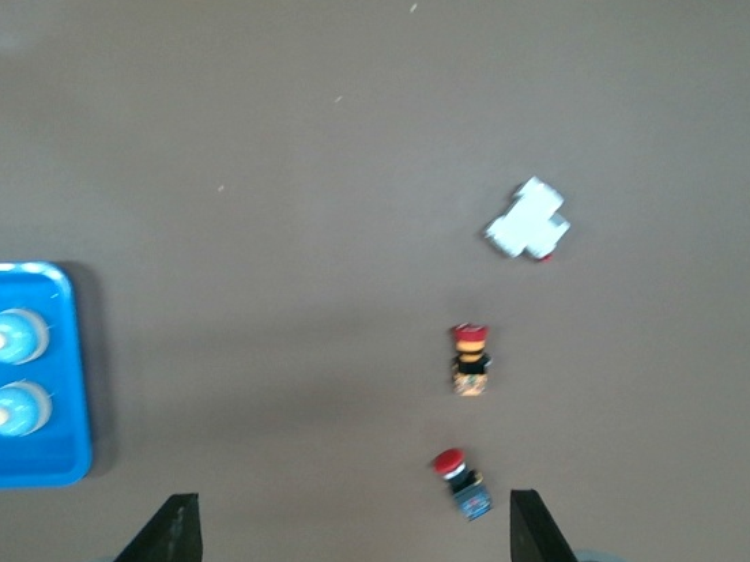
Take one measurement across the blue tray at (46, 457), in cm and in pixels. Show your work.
Actual size ≈ 26.9 cm
Edge pixels: (15, 263), (21, 486)
Size in pixels = √((21 − 15)² + (486 − 263)²) = 223 px
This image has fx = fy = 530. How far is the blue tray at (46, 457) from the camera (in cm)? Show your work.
Depth = focal length × actual size / size in pixels = 530 × 26.9 / 223 = 63.9 cm
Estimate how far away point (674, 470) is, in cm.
63.4
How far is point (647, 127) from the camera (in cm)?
58.7
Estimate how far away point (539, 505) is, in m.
0.136
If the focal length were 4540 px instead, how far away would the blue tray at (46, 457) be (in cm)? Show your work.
Depth = focal length × actual size / size in pixels = 4540 × 26.9 / 223 = 547.7 cm
